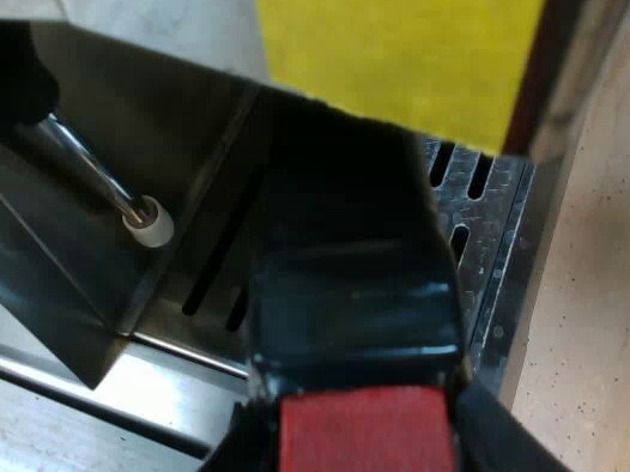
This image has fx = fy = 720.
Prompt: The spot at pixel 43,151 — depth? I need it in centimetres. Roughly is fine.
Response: around 18 cm

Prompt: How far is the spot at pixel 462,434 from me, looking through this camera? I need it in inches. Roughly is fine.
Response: around 4 in

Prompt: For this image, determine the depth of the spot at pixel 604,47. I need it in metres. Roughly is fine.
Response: around 0.06 m

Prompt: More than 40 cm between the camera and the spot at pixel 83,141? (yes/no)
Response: no

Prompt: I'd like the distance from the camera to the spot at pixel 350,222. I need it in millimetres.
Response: around 98 mm

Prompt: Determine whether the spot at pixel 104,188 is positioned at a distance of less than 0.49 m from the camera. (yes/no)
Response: yes

